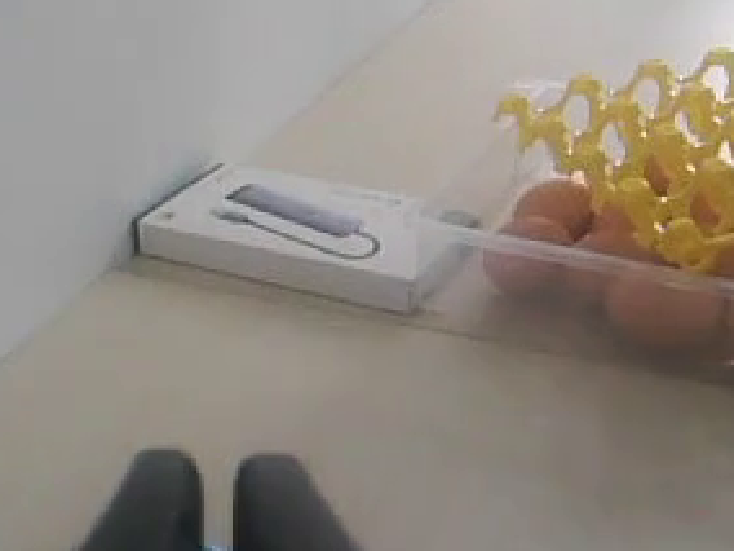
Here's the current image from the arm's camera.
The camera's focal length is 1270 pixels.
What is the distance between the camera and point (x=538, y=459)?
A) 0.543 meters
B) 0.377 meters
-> A
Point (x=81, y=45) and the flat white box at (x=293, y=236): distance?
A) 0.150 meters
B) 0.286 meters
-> A
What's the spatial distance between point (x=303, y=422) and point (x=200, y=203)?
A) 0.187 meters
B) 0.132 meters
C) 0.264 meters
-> A
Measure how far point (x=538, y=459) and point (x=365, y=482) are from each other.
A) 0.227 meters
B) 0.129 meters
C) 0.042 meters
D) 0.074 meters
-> D
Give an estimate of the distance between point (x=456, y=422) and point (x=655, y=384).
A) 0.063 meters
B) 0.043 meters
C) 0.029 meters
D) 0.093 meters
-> D
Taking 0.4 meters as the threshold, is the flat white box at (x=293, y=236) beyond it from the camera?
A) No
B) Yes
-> B
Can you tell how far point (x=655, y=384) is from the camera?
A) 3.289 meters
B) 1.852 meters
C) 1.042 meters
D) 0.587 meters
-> D
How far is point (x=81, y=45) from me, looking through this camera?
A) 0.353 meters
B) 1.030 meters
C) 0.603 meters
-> C
